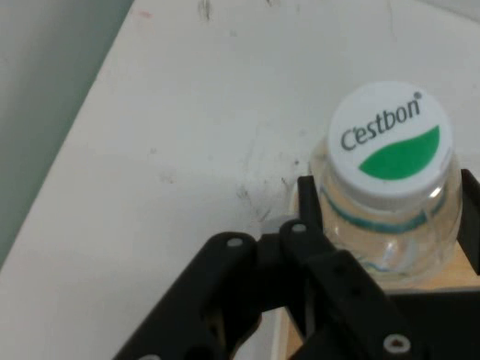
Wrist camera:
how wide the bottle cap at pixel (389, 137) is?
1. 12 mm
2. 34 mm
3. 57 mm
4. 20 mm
2
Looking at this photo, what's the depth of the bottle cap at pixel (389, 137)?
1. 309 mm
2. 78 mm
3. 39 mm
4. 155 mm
4
